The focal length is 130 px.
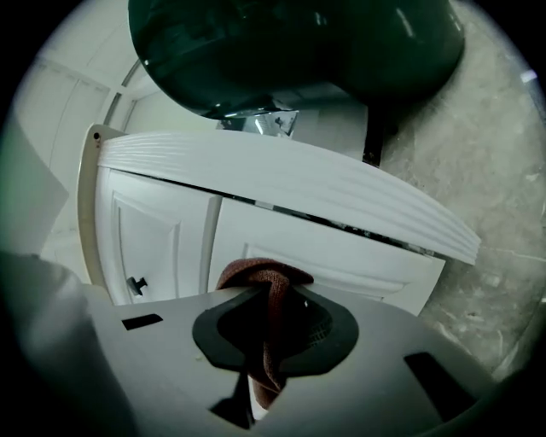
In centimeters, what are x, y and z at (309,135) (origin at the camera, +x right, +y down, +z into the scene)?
(14.6, -36.5, 51.4)

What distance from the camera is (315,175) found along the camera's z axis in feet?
0.298

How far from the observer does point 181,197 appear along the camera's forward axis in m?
0.103

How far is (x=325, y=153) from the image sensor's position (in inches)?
3.51

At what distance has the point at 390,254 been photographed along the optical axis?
91 millimetres

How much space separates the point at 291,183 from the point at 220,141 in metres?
0.068

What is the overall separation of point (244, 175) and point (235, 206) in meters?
0.025

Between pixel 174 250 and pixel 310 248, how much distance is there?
0.132m

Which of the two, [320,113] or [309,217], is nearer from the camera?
[309,217]

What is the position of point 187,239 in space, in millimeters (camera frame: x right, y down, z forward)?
(-84, 22, 106)

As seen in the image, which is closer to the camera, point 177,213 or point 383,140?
point 177,213

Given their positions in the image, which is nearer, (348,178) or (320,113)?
(348,178)

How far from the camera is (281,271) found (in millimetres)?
97

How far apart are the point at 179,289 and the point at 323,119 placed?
0.773 meters

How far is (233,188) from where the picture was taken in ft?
0.313

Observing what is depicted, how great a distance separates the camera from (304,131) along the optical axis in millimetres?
515

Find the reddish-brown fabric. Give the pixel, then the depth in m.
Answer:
(260, 278), 0.094 m

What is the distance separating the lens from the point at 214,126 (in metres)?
0.711
